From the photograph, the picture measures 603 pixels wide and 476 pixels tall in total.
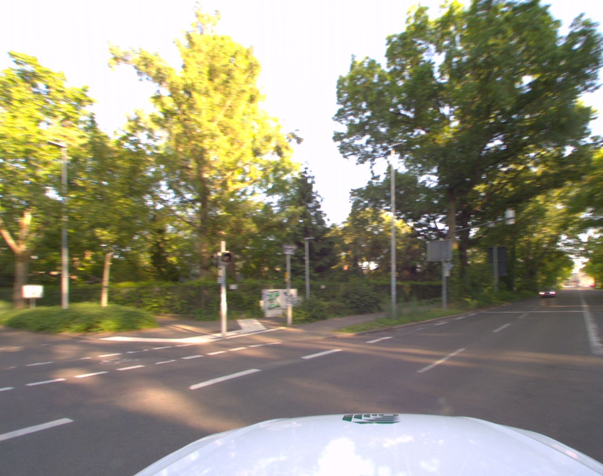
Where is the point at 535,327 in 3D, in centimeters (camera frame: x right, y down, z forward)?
(907, 336, 1158)

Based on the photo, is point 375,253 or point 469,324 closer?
point 469,324

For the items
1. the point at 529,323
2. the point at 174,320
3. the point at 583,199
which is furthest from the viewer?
the point at 583,199

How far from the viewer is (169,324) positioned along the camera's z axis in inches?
685

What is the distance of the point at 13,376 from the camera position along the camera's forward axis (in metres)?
7.80

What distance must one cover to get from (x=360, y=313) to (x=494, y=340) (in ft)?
33.6

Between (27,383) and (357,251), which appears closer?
(27,383)

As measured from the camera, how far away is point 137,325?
15743 mm

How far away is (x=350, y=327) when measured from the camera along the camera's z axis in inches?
532

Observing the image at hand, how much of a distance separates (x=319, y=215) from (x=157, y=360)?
65.4 ft

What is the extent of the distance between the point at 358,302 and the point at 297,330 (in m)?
5.70

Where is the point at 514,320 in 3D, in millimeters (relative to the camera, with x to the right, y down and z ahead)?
(9965, 3732, 14208)

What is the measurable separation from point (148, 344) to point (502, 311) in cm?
1943

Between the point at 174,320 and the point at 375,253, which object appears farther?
the point at 375,253

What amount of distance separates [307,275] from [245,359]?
15.9m

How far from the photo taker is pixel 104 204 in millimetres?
17507

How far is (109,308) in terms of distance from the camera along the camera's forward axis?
1638cm

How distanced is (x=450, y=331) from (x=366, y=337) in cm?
335

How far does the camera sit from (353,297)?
721 inches

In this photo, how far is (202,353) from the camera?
9893mm

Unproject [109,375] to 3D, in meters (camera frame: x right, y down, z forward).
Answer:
(-3.74, 2.75, 7.43)

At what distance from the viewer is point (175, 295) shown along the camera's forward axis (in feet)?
68.3

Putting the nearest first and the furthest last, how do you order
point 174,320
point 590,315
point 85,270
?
point 590,315
point 174,320
point 85,270
